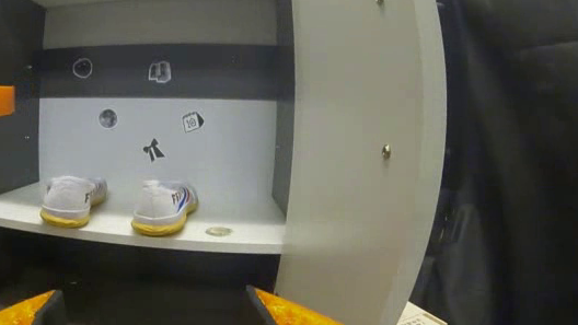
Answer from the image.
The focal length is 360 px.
(1) Compare the point at column 221, row 215 with the point at column 321, row 251: which one is closer to the camera? Reply in plain English.
Solution: In this photo, of the point at column 221, row 215 and the point at column 321, row 251, the one closer to the camera is the point at column 321, row 251.
(2) How much distance separates the camera from the point at column 457, row 149? [mm] Reply in plain English.
Solution: The depth of the point at column 457, row 149 is 1023 mm.
(3) Depth-wise, which is further back, the point at column 59, row 151 or the point at column 250, row 313? Reply in plain English.
Solution: Given the point at column 59, row 151 and the point at column 250, row 313, the farther one from the lens is the point at column 59, row 151.
(4) I want to know how far the point at column 321, row 251 is from the point at column 250, row 313. [mm] Reply in plain English.
Solution: The point at column 250, row 313 lies at a distance from the point at column 321, row 251 of about 158 mm.
(5) Distance from camera: which is greater, the point at column 257, row 313 or the point at column 358, row 289? Reply in plain English.
Solution: Comparing the point at column 257, row 313 with the point at column 358, row 289, the object at greater depth is the point at column 358, row 289.
(6) Find the real distance, not the image one, between the point at column 221, row 215 and the point at column 457, row 149. [mm] Reply in plain English.
Solution: Measured point to point, the point at column 221, row 215 and the point at column 457, row 149 are 829 mm apart.
